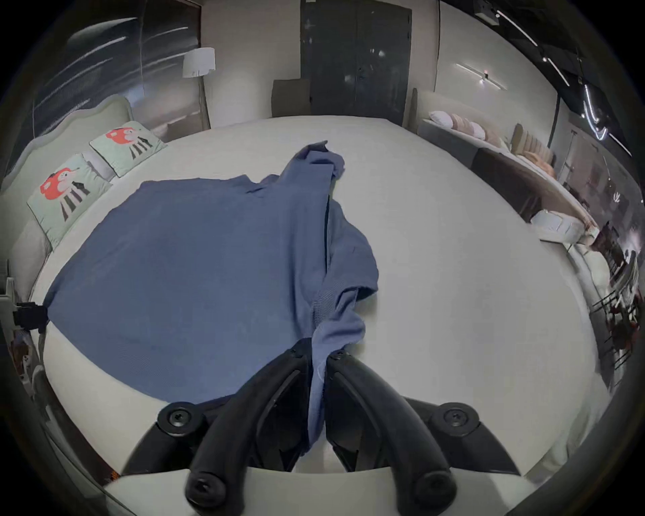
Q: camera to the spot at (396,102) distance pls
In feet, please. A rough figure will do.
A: About 6 ft from the camera.
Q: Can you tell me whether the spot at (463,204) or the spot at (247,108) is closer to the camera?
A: The spot at (463,204).
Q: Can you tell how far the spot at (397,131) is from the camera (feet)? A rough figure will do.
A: The camera is 2 ft from the spot at (397,131).
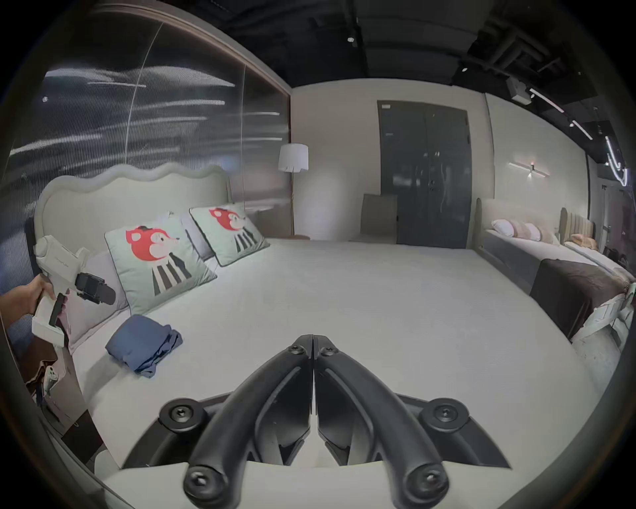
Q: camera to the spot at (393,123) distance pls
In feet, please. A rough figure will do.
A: About 7 ft from the camera.
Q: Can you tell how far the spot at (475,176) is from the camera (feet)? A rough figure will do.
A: The camera is 7 ft from the spot at (475,176).
